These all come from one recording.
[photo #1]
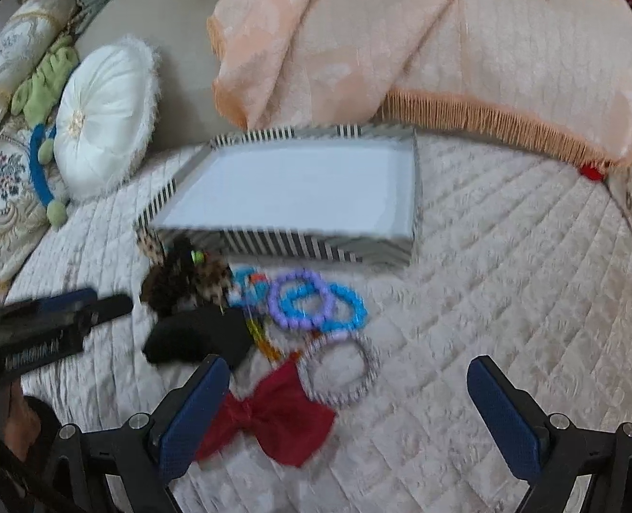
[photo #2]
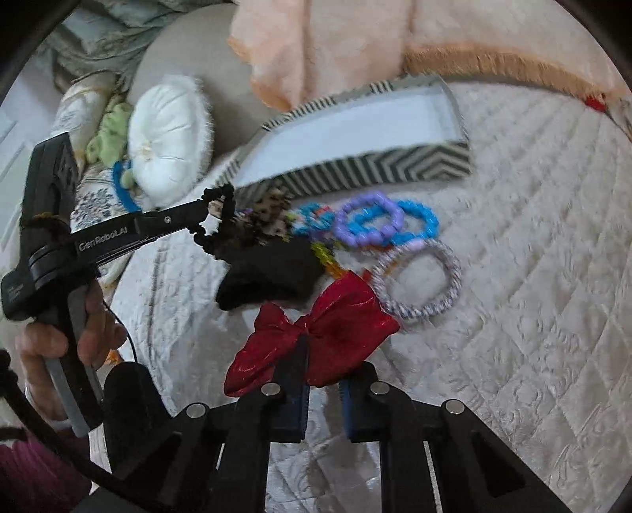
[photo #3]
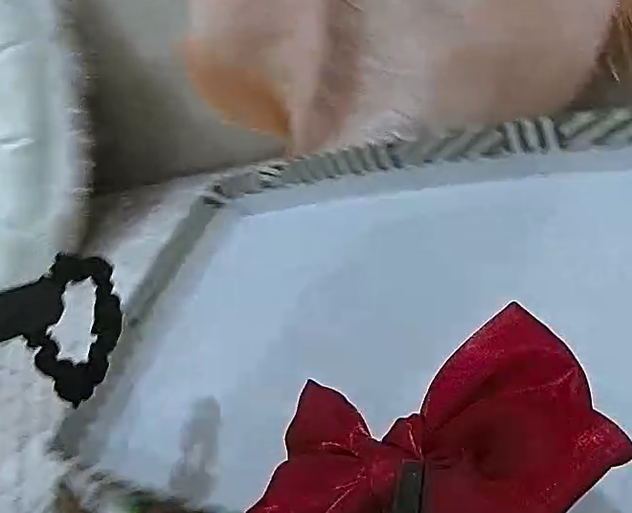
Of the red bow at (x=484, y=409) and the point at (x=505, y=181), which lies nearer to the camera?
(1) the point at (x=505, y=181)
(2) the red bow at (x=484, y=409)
2
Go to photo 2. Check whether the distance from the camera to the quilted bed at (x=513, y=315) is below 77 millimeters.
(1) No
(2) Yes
1
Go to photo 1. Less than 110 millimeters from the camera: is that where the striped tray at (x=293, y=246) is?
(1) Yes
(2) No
2
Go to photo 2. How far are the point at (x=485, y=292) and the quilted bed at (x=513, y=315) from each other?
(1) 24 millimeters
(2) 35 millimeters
1
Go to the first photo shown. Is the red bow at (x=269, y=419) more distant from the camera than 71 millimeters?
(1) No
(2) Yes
2
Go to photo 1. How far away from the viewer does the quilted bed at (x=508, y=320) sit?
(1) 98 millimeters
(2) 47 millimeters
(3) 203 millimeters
3
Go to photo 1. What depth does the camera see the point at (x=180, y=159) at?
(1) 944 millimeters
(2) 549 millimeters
2
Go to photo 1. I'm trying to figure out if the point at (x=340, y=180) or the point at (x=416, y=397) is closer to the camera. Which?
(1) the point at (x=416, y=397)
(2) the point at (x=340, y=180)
1
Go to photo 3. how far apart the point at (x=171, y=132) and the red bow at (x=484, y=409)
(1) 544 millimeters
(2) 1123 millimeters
1
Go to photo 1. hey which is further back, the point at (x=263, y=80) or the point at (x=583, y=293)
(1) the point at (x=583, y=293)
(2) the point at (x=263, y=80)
2
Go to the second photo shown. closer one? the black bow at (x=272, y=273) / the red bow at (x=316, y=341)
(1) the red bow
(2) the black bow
1
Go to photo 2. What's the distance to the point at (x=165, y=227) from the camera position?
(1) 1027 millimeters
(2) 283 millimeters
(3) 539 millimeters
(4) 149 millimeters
4
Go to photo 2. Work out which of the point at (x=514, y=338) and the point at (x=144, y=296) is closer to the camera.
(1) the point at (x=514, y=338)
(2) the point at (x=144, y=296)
1
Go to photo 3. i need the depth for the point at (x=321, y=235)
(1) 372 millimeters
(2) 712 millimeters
1
